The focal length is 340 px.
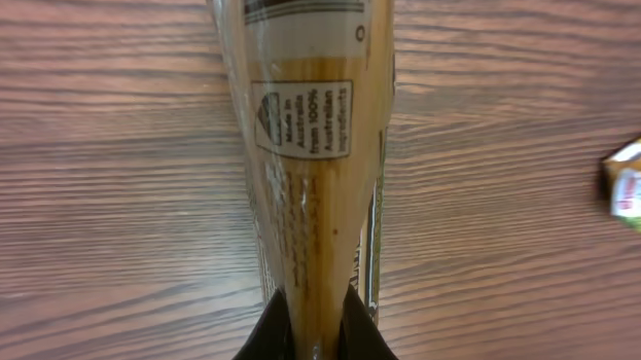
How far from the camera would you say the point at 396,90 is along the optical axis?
0.600 ft

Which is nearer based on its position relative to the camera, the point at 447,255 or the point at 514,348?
the point at 447,255

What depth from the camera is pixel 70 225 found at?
18.4 cm

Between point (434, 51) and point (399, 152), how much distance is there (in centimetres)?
5.7

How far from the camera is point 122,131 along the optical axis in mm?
173

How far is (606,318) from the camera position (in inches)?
10.03

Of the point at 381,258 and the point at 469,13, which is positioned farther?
the point at 381,258

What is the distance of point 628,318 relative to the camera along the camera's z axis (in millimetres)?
257

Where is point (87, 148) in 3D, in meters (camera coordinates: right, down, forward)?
(-0.123, -0.017, 0.173)

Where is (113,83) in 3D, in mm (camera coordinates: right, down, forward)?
(-104, -48, 165)

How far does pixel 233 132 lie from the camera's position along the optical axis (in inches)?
7.07

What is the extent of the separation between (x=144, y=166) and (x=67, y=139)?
0.04 metres

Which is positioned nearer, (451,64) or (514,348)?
(451,64)

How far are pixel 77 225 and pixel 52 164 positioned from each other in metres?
0.04

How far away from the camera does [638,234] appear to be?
0.23 metres

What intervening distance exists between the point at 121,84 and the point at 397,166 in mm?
154

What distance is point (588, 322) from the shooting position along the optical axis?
25.4cm
